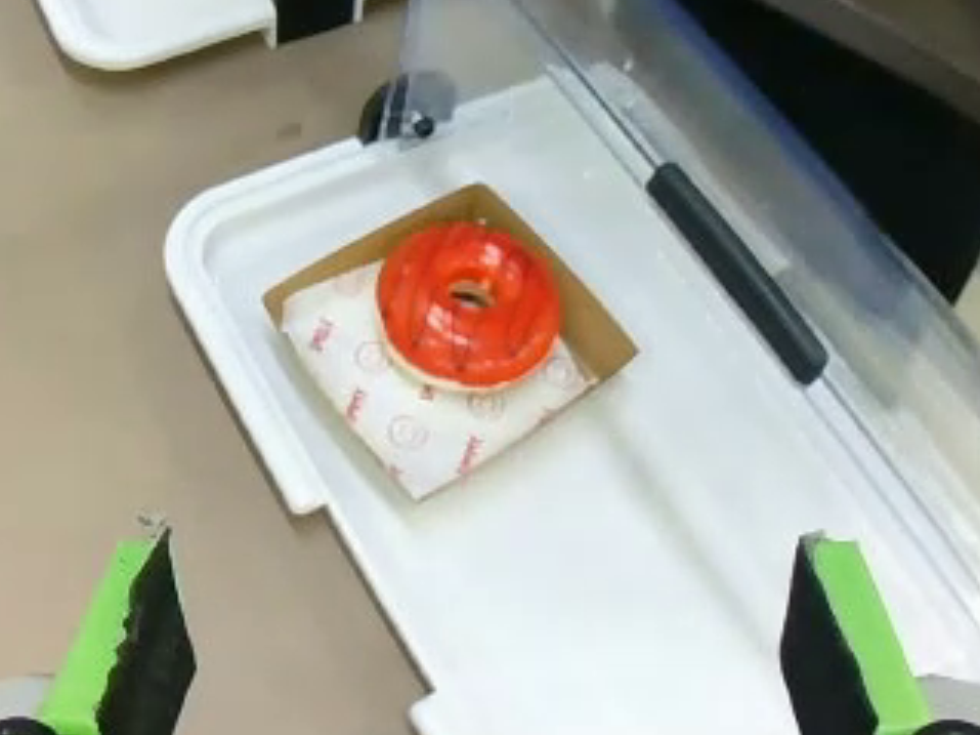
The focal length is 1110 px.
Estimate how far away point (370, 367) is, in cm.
54.5
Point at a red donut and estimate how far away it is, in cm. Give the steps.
Pixel: (471, 312)
Edges: (379, 305), (560, 305)
Size in pixels = 560 - 379 = 181 px
Physical size ≈ 9.0 cm
Depth = focal length × physical size / size in pixels = 1110 × 9.0 / 181 = 55.2 cm
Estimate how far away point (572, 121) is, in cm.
65.9
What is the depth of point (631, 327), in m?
0.586
